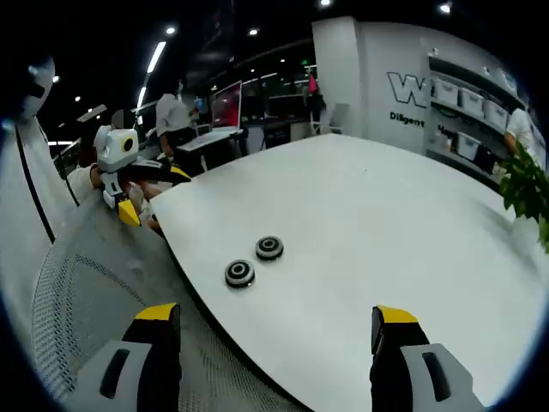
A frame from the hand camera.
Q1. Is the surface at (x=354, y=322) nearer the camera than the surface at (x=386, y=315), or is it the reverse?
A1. The surface at (x=386, y=315).

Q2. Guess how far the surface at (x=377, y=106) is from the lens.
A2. 183.8 centimeters.

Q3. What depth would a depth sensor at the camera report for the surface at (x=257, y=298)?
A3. 23.8 centimeters.

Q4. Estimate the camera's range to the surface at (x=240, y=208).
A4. 45.9 centimeters.

